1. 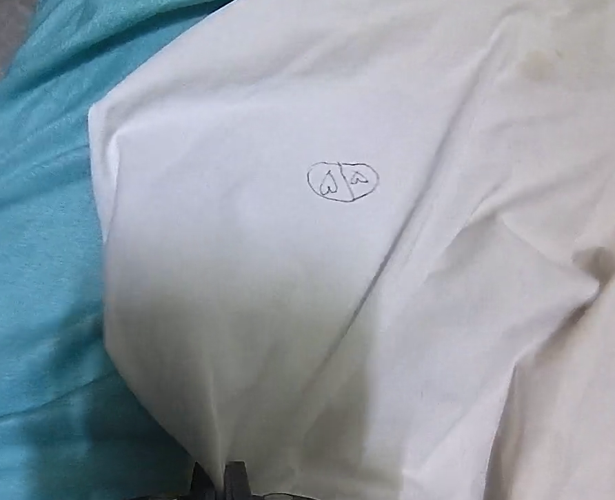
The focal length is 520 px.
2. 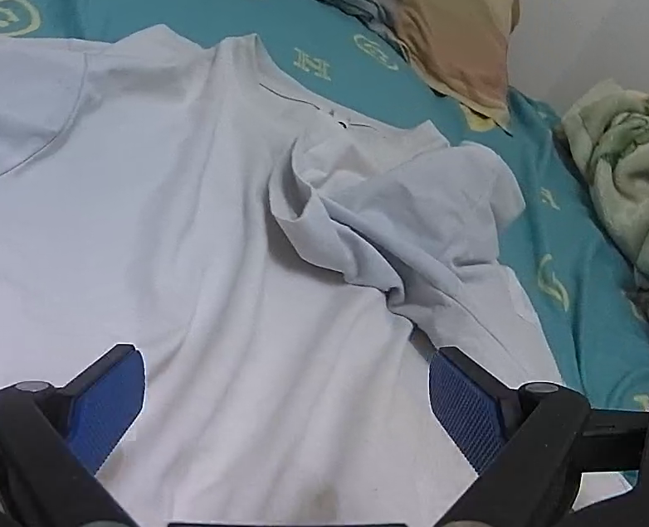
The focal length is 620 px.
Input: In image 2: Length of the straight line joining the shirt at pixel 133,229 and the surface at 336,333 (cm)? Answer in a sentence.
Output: That's roughly 11.3 centimeters.
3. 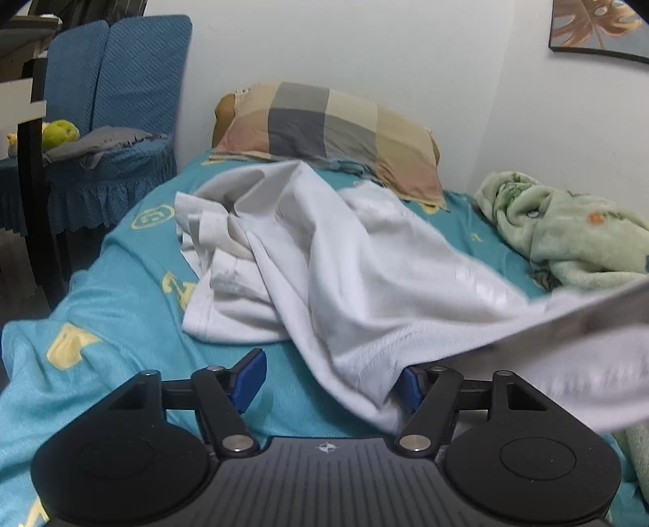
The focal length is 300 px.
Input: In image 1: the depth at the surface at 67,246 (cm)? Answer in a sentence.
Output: Its depth is about 19.8 centimeters.
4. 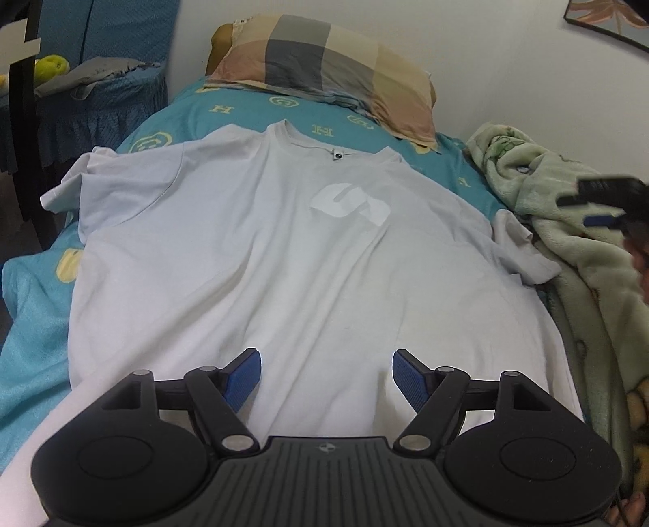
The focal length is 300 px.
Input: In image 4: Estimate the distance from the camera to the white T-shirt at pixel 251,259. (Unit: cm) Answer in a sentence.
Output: Its depth is about 23.5 centimeters.
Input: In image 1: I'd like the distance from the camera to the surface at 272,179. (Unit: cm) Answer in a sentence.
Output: The depth is 17.6 centimeters.
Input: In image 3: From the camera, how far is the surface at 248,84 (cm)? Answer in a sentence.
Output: I'd say 93.7 centimeters.
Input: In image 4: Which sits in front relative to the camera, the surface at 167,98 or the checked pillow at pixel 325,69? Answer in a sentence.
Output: The checked pillow at pixel 325,69 is closer.
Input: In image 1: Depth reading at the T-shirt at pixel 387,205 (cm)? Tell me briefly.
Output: 18.2 centimeters, roughly.
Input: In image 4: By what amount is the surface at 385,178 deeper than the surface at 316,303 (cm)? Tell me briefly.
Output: by 19.7 centimeters
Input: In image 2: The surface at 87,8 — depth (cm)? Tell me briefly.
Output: 45.6 centimeters.
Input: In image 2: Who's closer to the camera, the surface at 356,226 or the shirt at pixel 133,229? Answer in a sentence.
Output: The nearer one is the shirt at pixel 133,229.
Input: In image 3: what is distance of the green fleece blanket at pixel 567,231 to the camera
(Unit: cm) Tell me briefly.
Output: About 43.3 centimeters.
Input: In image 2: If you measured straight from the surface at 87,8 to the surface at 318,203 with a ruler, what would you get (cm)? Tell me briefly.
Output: Roughly 28.8 centimeters.
